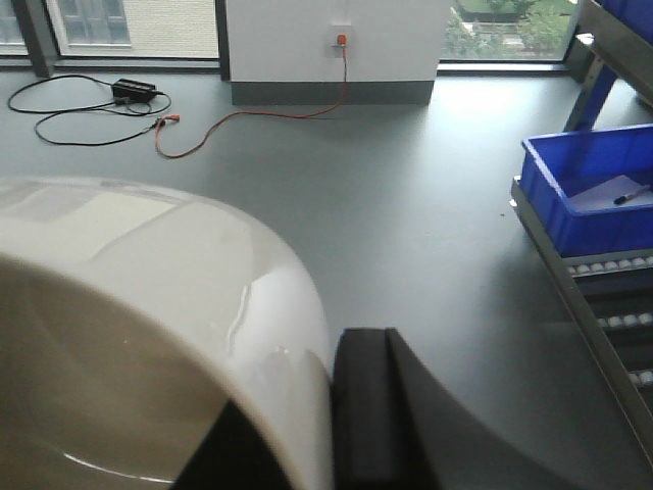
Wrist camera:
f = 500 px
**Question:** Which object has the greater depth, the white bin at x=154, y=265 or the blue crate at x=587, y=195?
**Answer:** blue crate

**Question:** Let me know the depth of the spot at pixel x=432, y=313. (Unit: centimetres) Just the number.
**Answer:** 138.8

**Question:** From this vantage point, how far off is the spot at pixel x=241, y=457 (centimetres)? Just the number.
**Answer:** 8.2

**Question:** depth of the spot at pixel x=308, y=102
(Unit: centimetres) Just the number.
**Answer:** 216.3

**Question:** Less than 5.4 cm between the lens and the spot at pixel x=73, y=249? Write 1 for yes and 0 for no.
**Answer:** 0

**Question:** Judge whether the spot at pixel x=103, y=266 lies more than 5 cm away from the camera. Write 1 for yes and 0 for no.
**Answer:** 1

